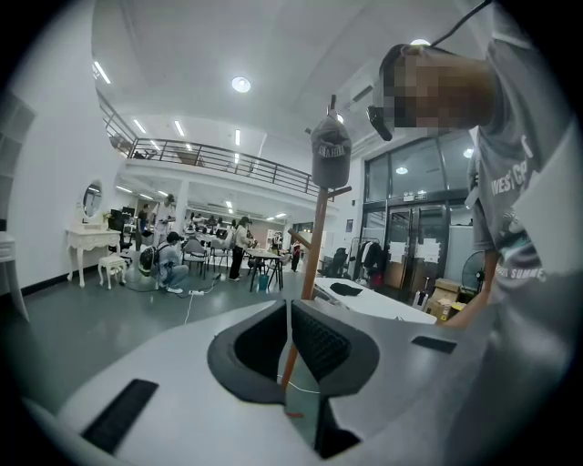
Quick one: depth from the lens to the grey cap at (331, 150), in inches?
~11.7 inches.

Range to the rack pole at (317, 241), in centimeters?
~37.6 centimeters.

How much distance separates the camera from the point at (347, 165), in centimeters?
~34.6 centimeters.

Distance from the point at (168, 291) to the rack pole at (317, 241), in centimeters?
~248.9 centimeters.

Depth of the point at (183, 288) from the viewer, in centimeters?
~190.5 centimeters.

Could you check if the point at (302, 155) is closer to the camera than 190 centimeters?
No.

